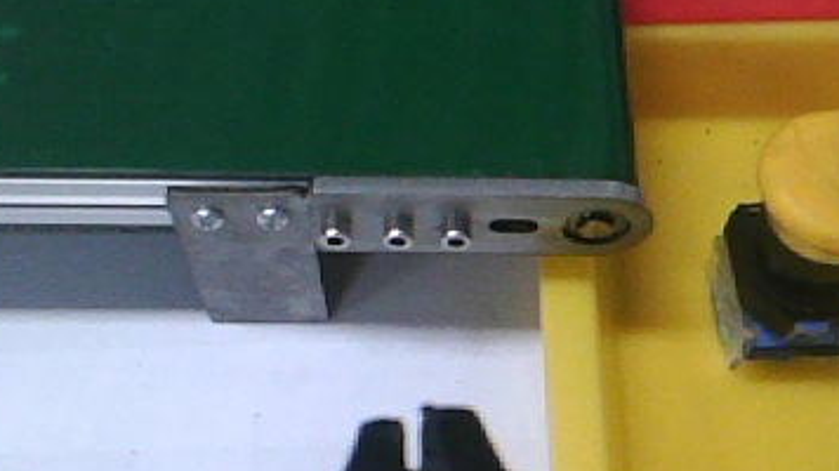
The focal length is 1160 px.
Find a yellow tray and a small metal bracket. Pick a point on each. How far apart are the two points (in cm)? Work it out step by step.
Yellow tray: at (703, 469), depth ≈ 30.3 cm
Small metal bracket: at (246, 239), depth ≈ 28.6 cm
Difference across the image ≈ 13.2 cm
Depth difference = 30.3 - 28.6 = 1.7 cm
Total distance = √(difference across the image² + depth difference²) = √(13.2² + 1.7²) = 13.3 cm
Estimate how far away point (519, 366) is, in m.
0.322
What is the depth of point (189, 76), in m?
0.285
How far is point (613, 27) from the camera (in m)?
0.297
